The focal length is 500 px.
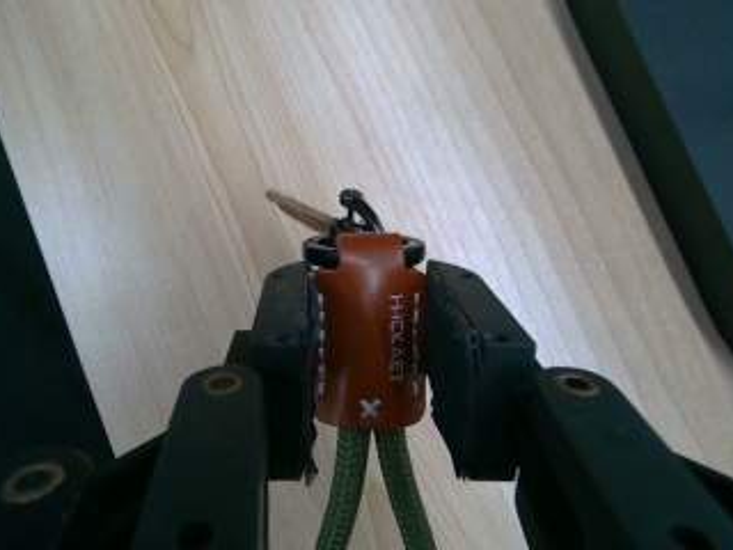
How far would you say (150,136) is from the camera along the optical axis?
22.1cm

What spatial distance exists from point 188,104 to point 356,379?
0.605 feet

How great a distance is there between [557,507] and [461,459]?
0.017m

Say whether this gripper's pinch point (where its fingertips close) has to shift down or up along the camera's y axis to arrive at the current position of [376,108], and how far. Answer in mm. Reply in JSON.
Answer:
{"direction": "up", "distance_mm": 81}

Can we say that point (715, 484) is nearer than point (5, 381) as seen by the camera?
Yes

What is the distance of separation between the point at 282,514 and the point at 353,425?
0.148 m

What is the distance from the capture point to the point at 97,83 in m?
0.222

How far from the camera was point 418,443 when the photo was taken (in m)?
0.215

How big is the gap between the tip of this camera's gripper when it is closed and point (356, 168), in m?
0.123

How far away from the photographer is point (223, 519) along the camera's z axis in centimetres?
4.7

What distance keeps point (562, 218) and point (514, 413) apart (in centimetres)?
16.8

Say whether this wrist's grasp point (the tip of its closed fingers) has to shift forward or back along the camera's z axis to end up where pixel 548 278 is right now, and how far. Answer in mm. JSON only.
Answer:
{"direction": "forward", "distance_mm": 110}

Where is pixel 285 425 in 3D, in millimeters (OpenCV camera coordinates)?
(-12, 23, 74)

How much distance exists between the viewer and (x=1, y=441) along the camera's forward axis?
269 mm

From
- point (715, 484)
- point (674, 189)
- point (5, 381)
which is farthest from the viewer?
point (5, 381)

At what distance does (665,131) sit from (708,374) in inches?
4.08

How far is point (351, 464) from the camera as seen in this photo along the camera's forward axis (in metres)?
0.090

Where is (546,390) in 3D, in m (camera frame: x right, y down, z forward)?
(0.024, 0.016, 0.070)

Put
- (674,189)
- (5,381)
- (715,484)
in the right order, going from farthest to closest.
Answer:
(5,381) → (674,189) → (715,484)

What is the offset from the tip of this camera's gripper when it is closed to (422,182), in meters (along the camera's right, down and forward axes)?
(0.025, -0.048, 0.111)

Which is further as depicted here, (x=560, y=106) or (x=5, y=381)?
(x=5, y=381)

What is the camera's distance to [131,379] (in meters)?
0.213

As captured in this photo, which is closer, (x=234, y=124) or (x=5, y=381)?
(x=234, y=124)

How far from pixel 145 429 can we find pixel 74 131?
14.1cm

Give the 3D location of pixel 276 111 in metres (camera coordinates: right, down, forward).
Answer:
(-0.042, -0.075, 0.224)

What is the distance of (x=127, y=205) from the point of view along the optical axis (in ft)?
0.717

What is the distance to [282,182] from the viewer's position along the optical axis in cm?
22.2
